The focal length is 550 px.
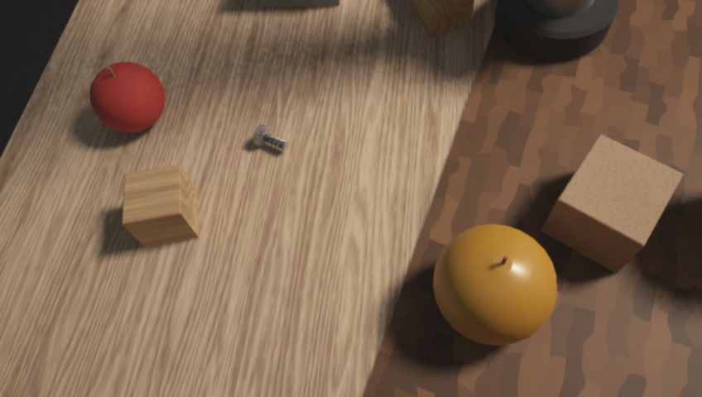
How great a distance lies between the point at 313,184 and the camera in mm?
470

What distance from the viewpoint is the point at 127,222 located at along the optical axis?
1.358ft

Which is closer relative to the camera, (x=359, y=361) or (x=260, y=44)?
(x=359, y=361)

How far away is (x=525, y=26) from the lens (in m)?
0.49

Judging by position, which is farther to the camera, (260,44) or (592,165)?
(260,44)

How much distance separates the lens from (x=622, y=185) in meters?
0.39

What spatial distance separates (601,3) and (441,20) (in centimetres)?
14.3

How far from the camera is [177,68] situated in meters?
0.55

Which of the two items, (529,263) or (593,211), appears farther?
(593,211)

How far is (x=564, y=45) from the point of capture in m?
0.49

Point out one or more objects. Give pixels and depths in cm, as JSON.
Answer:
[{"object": "block", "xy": [161, 206], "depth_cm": 41.8}, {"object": "box", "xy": [612, 203], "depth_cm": 38.1}, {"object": "bolt", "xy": [266, 137], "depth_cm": 48.3}]

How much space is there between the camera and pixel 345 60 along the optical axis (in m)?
0.54

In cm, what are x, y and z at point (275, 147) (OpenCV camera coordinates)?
(-6.8, -4.6, 49.2)

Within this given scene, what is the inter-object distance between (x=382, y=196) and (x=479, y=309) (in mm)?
149

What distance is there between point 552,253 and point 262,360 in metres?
0.23

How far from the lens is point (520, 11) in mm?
499

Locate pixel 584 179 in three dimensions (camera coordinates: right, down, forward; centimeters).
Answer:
(16.7, -1.3, 39.2)

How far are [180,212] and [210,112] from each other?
0.14 meters
